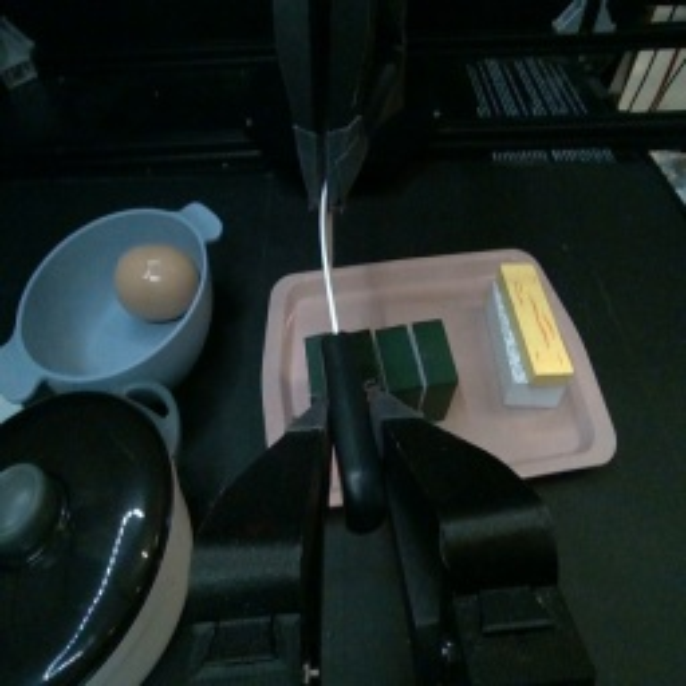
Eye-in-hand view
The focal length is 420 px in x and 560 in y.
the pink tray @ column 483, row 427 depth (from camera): 26 cm
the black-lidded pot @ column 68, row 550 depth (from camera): 16 cm
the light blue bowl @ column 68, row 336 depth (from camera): 27 cm
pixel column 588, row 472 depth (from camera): 25 cm
